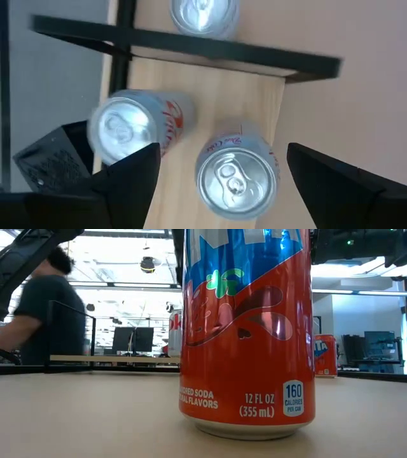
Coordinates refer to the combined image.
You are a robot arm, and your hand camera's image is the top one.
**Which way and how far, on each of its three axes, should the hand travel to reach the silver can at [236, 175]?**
1.1 cm right / 2.8 cm down / 2.0 cm forward

